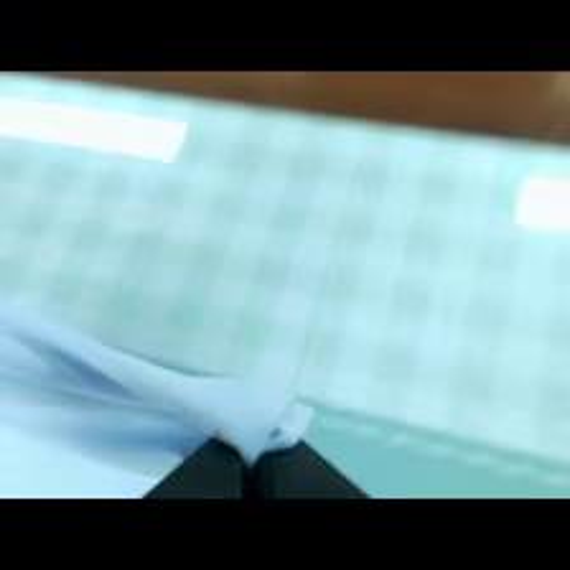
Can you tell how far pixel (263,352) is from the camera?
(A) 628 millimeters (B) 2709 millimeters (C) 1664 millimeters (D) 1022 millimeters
A
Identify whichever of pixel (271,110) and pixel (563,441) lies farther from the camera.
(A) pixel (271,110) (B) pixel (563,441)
A
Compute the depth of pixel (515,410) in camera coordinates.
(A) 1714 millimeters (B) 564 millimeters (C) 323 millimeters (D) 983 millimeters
B
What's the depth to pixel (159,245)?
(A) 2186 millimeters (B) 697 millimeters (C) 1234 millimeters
B
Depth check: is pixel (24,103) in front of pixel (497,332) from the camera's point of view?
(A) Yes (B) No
B
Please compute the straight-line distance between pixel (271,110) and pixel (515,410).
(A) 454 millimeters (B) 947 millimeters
A
